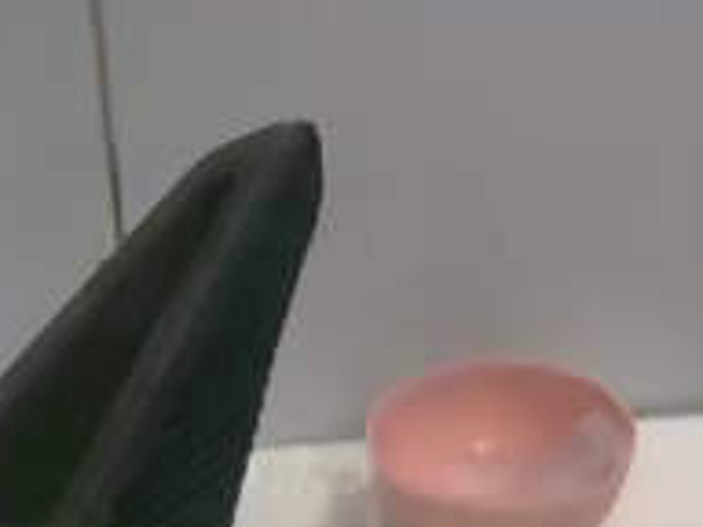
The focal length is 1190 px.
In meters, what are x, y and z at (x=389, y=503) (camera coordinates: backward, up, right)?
(-0.645, -0.127, 0.023)

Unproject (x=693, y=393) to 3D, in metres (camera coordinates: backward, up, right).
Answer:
(-0.785, -0.090, 0.232)

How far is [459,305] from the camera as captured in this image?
75.2cm

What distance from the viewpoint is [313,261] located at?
29.01 inches

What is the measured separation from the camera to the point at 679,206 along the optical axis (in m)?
0.727

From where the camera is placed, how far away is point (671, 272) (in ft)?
2.449

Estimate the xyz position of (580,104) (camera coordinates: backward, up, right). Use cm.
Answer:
(-69.7, 9.5, 13.6)

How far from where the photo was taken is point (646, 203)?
72.5 cm

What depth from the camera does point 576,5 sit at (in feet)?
2.206

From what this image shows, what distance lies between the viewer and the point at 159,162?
0.710m

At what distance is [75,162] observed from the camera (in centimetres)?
71.0

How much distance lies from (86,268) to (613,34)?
0.331 metres

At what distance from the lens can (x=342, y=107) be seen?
698 mm

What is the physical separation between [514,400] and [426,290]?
0.088 m
